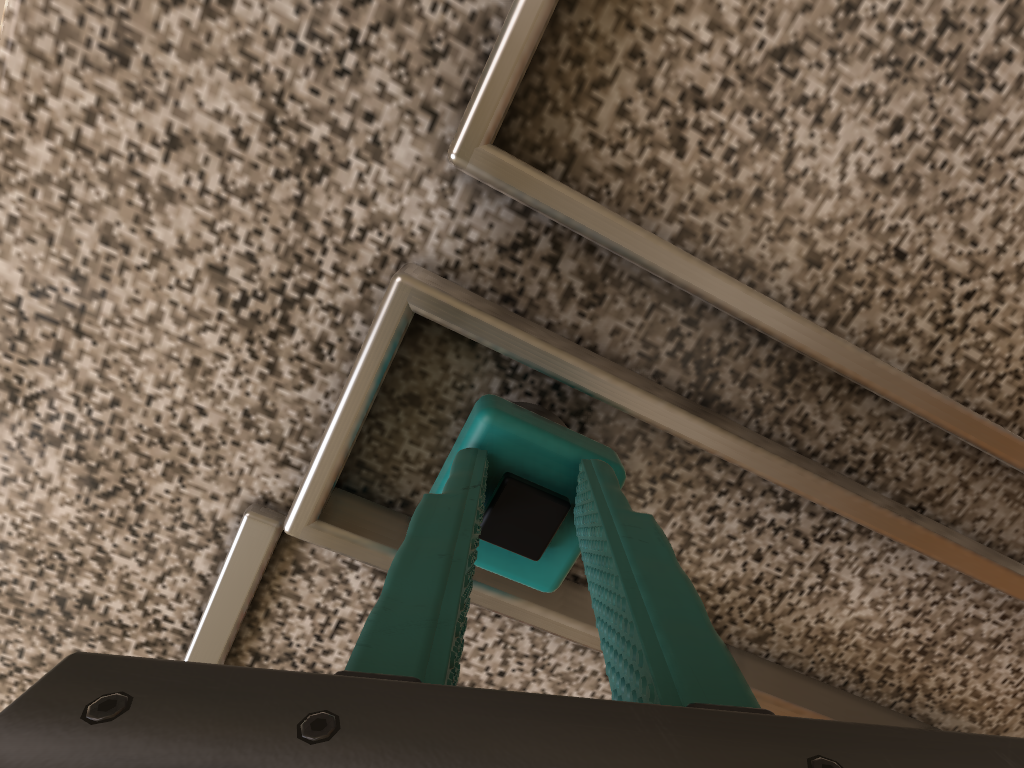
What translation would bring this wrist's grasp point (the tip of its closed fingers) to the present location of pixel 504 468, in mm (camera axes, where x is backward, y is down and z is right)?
(-1, -6, -10)

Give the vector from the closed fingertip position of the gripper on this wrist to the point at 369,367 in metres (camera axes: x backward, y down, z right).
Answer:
(-0.002, -0.043, -0.060)

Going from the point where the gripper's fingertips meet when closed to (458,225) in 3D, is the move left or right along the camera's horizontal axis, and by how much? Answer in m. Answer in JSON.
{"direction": "left", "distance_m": 0.028}

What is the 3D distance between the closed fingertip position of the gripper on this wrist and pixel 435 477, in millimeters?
66

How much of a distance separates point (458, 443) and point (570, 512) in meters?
0.050

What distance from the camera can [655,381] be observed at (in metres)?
0.246

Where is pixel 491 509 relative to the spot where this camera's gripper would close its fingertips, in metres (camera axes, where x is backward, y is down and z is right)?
(0.001, 0.009, -0.015)

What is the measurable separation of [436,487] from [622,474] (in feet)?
0.235

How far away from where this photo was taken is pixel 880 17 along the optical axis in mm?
204

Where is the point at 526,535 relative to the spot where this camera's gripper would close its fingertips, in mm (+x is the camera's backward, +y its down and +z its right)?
(-3, 19, -2)

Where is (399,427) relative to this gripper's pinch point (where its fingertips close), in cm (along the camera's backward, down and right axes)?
(-4.2, -1.8, -5.7)

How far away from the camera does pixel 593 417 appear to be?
9.85 inches

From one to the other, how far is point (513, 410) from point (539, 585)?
0.073m

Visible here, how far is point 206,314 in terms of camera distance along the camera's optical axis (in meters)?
0.227

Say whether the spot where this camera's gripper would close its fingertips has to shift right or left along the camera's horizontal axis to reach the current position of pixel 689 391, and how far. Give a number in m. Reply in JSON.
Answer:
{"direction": "right", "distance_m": 0.072}

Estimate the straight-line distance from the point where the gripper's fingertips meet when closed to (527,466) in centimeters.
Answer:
0.7

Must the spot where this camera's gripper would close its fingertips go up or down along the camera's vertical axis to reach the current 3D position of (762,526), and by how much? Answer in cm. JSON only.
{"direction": "down", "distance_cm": 3.3}

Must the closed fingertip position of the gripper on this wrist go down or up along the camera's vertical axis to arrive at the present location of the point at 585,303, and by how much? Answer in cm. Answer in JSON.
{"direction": "up", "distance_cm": 7.1}

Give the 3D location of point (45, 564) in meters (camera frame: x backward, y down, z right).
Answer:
(-0.260, 0.084, -0.218)

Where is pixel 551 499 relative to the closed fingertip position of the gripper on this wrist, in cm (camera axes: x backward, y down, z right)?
(0.1, 0.5, 0.7)
